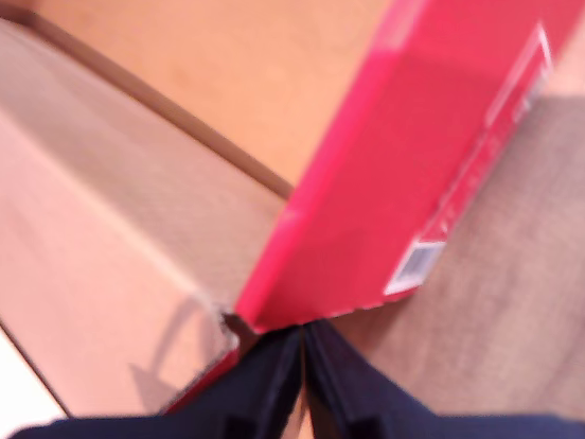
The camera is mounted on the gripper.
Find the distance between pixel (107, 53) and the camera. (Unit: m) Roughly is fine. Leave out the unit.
0.30

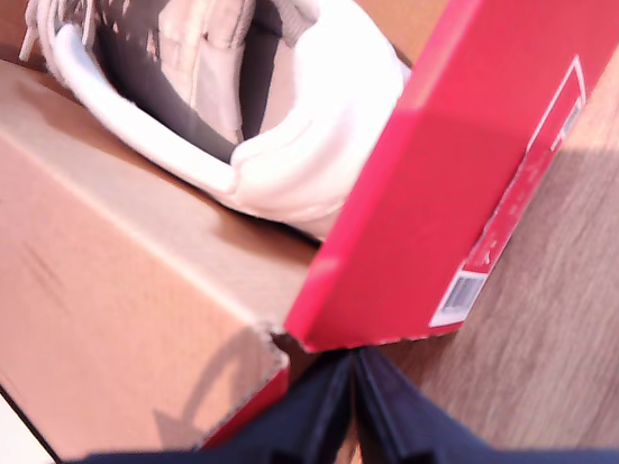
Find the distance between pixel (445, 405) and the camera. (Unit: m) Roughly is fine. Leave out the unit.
0.19

